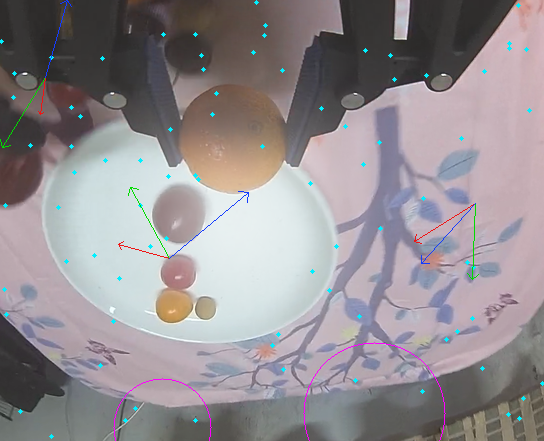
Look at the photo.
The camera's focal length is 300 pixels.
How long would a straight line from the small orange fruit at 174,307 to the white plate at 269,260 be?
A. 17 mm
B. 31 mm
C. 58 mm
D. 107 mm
D. 107 mm
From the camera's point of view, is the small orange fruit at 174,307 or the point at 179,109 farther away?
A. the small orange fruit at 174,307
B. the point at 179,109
A. the small orange fruit at 174,307
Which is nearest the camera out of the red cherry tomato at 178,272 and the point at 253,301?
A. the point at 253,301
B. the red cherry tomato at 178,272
B. the red cherry tomato at 178,272
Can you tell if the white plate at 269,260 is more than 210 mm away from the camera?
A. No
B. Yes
B. Yes
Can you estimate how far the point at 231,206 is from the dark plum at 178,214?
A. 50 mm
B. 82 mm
A. 50 mm
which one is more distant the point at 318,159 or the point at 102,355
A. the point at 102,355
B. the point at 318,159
A. the point at 102,355
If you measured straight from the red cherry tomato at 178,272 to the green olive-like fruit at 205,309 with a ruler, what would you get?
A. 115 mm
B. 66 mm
B. 66 mm
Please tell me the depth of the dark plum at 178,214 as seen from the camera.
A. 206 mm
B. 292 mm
A. 206 mm
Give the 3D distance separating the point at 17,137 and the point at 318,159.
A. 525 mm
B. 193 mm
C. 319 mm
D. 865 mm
B. 193 mm
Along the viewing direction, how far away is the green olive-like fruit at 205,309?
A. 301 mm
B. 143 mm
A. 301 mm
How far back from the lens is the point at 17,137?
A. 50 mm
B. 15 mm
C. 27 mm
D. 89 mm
D. 89 mm
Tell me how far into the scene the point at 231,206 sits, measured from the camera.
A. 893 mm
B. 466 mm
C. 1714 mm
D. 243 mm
D. 243 mm
